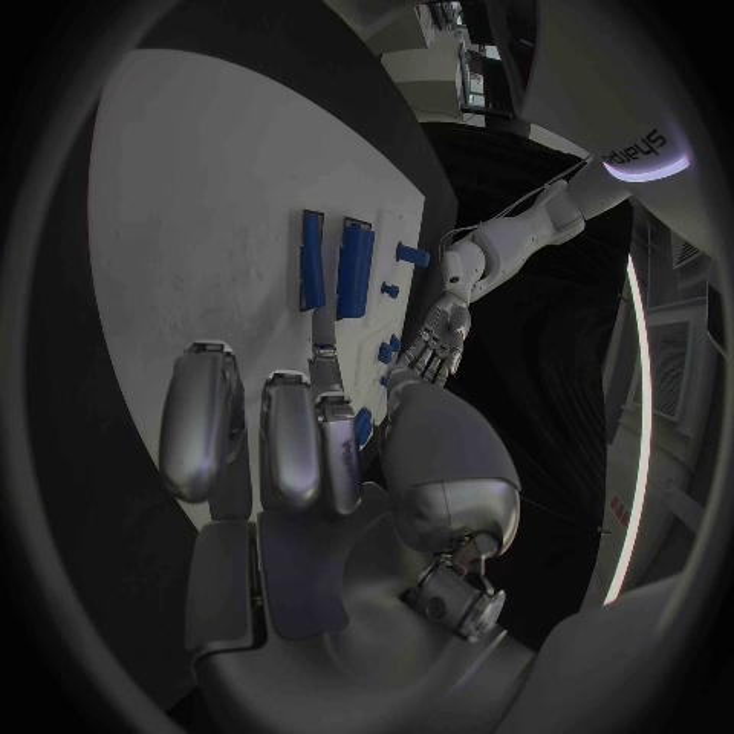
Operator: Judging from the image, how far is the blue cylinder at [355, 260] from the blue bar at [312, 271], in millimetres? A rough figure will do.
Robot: 39mm.
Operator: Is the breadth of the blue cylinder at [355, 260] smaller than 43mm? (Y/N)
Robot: Y.
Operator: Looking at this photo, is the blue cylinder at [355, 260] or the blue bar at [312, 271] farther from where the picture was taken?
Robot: The blue cylinder.
